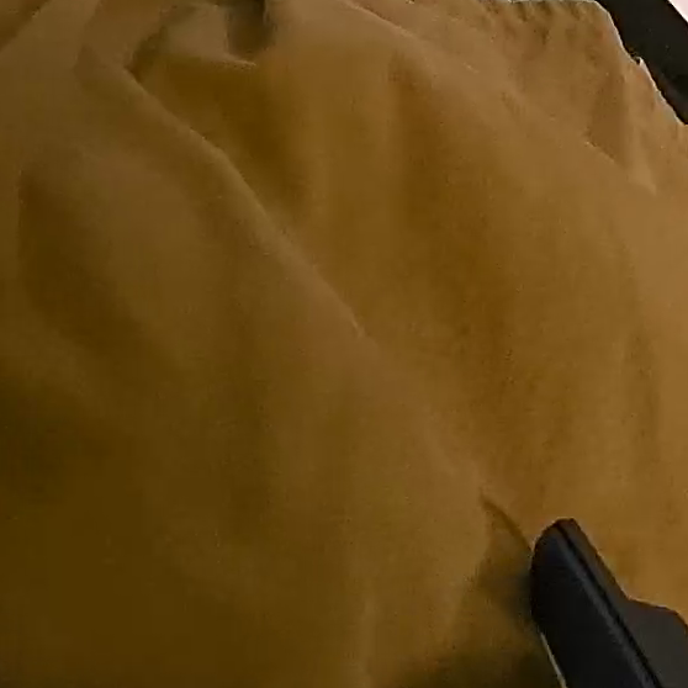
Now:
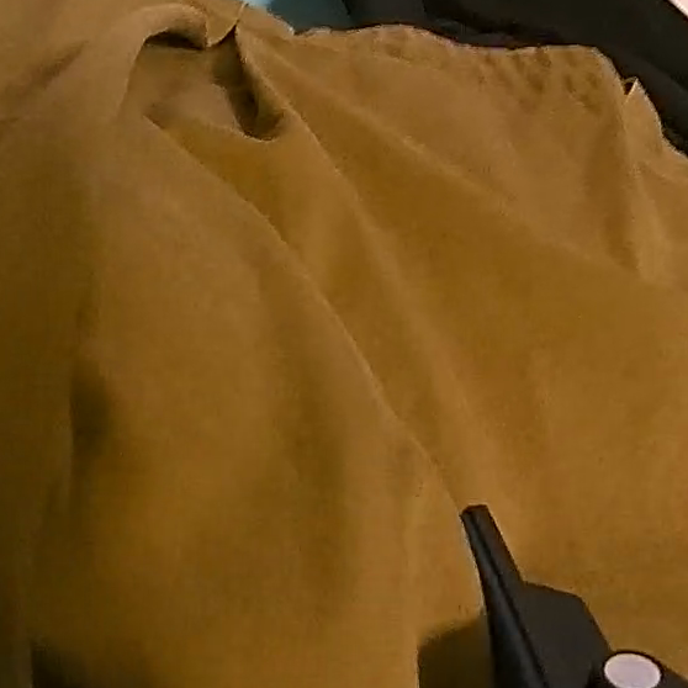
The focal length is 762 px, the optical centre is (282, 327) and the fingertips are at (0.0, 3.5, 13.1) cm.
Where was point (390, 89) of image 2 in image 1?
[398, 25]
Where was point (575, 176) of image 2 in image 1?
[577, 127]
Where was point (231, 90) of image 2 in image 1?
[235, 11]
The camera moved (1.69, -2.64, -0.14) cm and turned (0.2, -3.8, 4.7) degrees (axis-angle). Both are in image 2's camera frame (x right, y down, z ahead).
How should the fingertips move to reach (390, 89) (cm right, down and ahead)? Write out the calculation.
In image 1: (398, 25)
Lens distortion: too large to triangulate
Estimated depth ≈ 21.5 cm
Right of the camera ≈ 3.2 cm
Down from the camera ≈ -7.0 cm
From the fingertips = (right, down, depth) - fingertips = (3.2, -7.0, 21.5) - (0.0, 3.5, 13.1) = (3.2, -10.5, 8.4) cm
Would closing now pinch that exact spot? no
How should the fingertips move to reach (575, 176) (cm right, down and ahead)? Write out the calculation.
In image 1: (577, 127)
Lens distortion: too large to triangulate
Estimated depth ≈ 22.1 cm
Right of the camera ≈ 9.1 cm
Down from the camera ≈ -4.7 cm
From the fingertips = (right, down, depth) - fingertips = (9.1, -4.7, 22.1) - (0.0, 3.5, 13.1) = (9.1, -8.2, 9.0) cm
Would closing now pinch that exact spot? no
